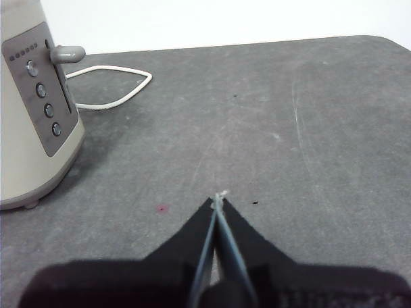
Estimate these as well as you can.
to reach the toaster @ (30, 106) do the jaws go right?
No.
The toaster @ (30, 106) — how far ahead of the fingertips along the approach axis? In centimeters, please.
14.8 cm forward.
